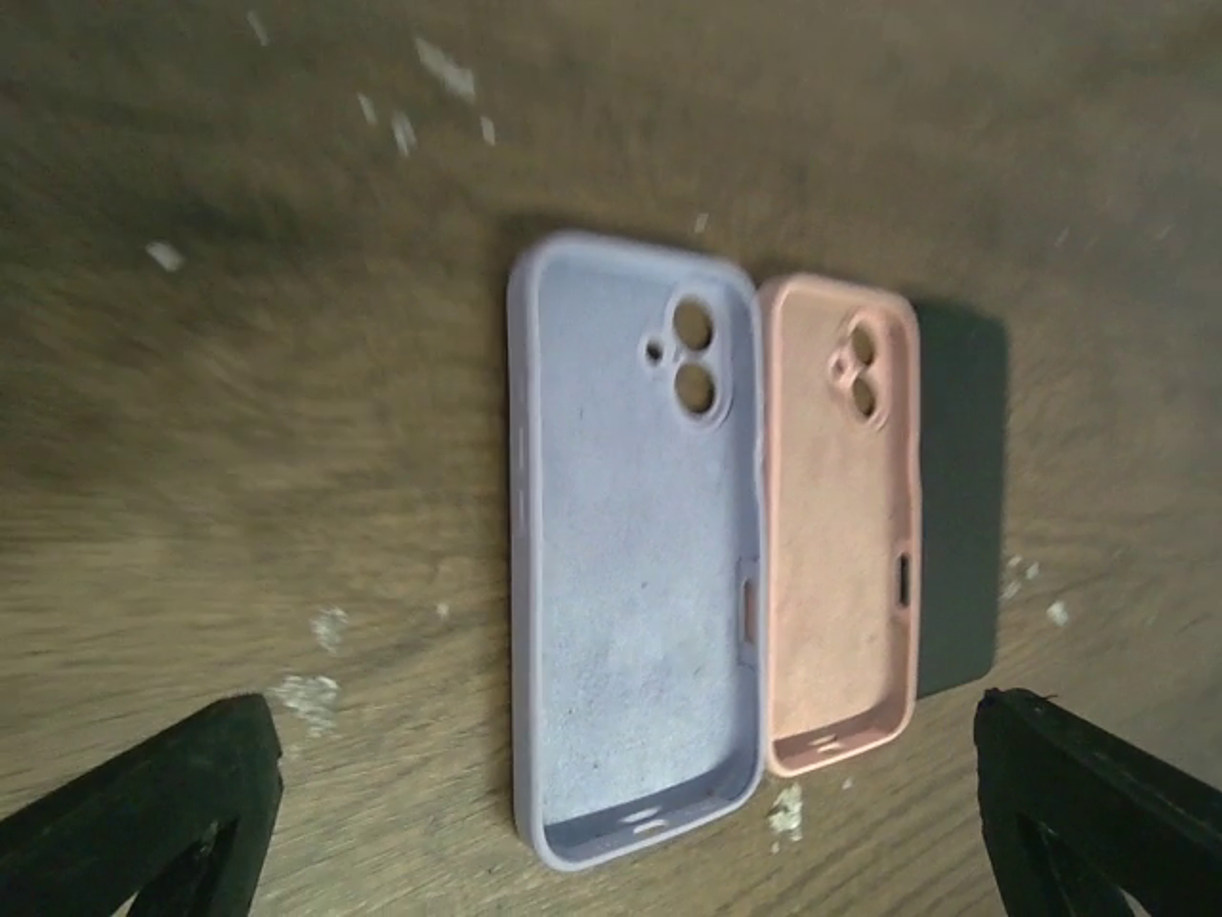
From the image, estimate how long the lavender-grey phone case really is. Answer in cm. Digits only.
15.4

